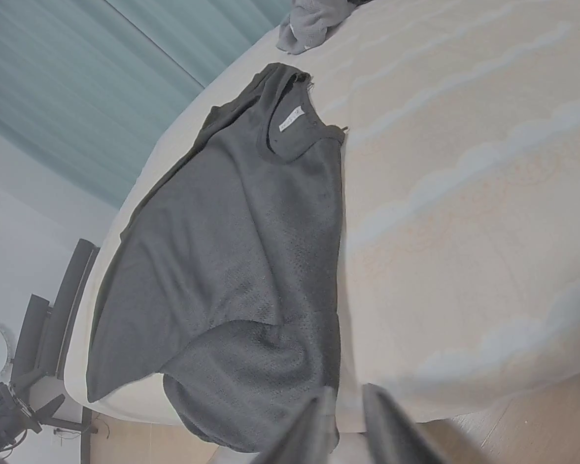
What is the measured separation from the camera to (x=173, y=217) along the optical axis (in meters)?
0.36

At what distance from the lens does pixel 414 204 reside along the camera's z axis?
0.374 feet

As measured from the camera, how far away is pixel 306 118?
9.40 inches

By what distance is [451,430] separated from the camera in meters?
0.30

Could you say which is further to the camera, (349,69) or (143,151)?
(143,151)

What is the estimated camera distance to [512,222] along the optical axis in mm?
78

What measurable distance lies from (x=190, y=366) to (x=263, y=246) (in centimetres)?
9.9

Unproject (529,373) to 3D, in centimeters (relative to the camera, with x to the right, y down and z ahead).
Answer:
(9.3, 5.6, 6.4)

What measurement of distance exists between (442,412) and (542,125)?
148mm

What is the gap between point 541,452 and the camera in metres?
0.18

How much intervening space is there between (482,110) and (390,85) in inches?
3.54

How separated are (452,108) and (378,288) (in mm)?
118

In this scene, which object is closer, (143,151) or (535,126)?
(535,126)

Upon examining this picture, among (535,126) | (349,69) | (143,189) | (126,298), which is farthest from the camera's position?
(143,189)

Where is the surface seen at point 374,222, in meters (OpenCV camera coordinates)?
(0.043, -0.005, 0.126)

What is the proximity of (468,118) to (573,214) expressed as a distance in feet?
0.26

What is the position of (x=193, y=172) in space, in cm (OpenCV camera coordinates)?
(-15.7, -9.7, 41.1)

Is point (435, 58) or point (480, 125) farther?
point (435, 58)

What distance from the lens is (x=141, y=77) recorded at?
5.058 feet

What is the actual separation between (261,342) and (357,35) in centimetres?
38.1

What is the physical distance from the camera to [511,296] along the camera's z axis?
0.231 feet

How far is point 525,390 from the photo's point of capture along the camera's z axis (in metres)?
0.07

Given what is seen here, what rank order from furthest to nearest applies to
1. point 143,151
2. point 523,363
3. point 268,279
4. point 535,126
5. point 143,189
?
point 143,151
point 143,189
point 268,279
point 535,126
point 523,363
